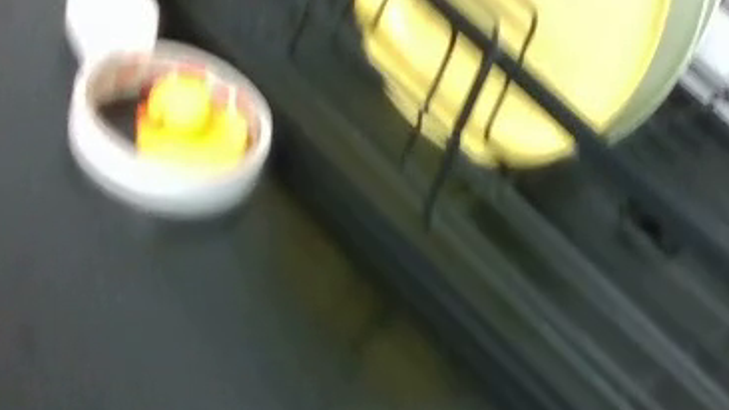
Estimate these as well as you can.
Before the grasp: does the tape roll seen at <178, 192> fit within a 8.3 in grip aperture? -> yes
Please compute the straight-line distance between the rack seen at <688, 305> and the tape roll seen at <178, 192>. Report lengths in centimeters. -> about 25.9 cm
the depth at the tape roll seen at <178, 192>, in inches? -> about 21.2 in
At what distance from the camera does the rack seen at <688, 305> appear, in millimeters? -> about 611 mm
